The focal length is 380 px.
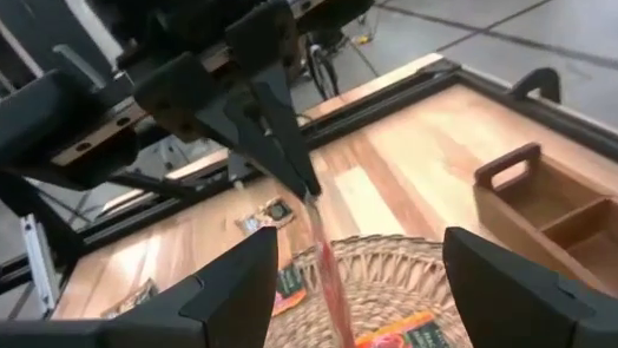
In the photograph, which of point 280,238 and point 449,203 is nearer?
point 449,203

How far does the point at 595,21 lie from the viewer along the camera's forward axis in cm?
235.3

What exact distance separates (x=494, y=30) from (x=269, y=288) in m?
3.264

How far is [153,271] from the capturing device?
21.29 inches

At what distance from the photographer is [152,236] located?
0.622 metres

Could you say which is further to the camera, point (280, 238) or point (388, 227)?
point (280, 238)

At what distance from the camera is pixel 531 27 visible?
2614mm

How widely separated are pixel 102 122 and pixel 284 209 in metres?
0.379

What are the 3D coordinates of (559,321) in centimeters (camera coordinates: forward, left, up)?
(6.0, -4.0, -2.4)

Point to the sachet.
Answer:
(331, 276)

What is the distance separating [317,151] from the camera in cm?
64.1

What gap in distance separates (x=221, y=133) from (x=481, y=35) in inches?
124.39

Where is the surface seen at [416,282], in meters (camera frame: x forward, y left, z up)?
(0.355, -0.101, -0.102)

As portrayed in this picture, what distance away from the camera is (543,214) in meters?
0.359

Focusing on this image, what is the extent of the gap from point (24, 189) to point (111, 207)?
164 mm

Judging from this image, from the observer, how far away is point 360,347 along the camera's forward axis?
0.318 metres

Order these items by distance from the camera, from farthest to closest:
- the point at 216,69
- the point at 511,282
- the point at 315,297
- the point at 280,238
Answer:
the point at 280,238, the point at 315,297, the point at 216,69, the point at 511,282

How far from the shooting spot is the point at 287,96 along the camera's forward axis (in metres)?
0.160
